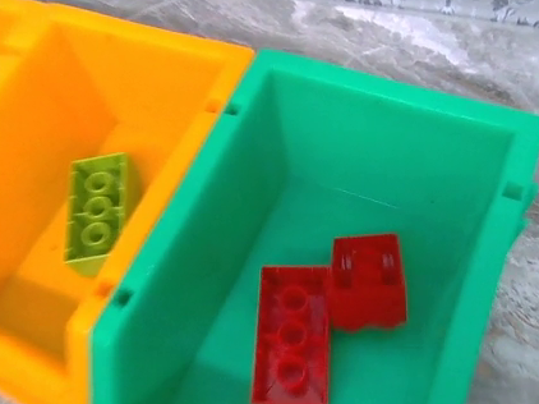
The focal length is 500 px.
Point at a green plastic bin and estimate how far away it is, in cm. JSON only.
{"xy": [319, 152], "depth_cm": 24.2}
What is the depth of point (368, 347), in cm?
23.2
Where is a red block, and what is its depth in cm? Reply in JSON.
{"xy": [291, 371], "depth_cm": 21.4}
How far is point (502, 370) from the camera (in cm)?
22.3
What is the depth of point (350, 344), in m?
0.234
